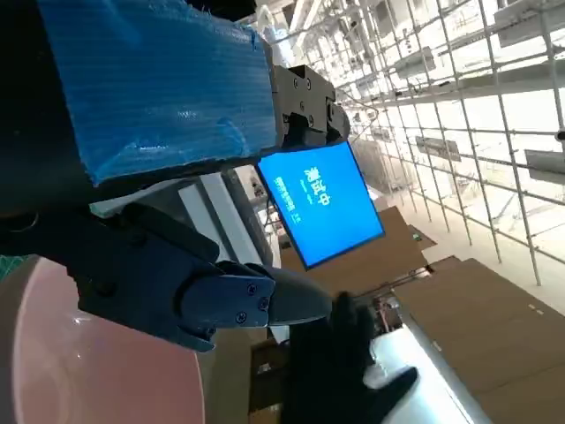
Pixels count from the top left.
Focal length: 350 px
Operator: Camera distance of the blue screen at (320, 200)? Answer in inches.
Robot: 50.7 inches
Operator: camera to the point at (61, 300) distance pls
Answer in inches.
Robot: 10.6 inches
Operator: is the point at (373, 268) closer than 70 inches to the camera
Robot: No
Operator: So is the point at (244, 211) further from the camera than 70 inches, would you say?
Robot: No
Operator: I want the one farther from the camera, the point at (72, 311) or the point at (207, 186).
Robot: The point at (207, 186)
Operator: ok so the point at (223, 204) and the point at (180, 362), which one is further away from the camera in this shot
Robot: The point at (223, 204)
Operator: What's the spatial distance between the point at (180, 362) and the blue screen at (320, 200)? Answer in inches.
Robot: 39.9 inches
